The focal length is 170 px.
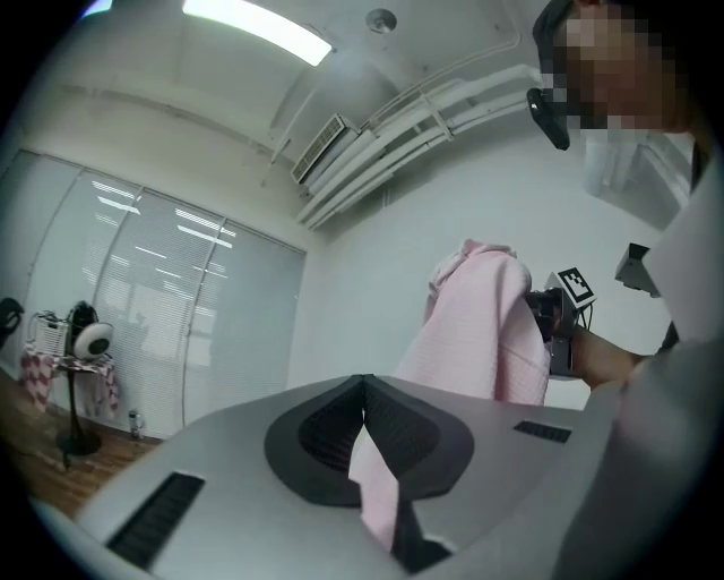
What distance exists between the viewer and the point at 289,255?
202.9cm

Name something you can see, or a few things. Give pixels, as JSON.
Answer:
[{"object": "garment", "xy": [487, 330]}]

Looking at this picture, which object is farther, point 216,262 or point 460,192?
point 216,262

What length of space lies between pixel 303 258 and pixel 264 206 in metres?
0.849

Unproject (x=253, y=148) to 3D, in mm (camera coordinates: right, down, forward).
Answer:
(-1534, -2023, 1744)

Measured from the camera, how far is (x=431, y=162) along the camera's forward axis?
4.548ft

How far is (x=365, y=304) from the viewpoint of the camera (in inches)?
60.19

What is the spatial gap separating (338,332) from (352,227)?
131.0 centimetres

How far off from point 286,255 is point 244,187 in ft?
3.405

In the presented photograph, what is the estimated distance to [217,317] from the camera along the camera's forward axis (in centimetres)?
138.6

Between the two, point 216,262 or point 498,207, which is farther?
point 216,262

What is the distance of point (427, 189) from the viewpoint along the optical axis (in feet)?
4.426

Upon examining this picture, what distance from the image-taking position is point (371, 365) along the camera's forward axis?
4.213 ft

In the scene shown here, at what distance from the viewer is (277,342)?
177.0 centimetres

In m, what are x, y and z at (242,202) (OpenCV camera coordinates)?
(-1.430, -1.071, 1.653)

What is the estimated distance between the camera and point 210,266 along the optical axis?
54.73 inches

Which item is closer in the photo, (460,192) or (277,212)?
(460,192)

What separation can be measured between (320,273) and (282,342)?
1028mm
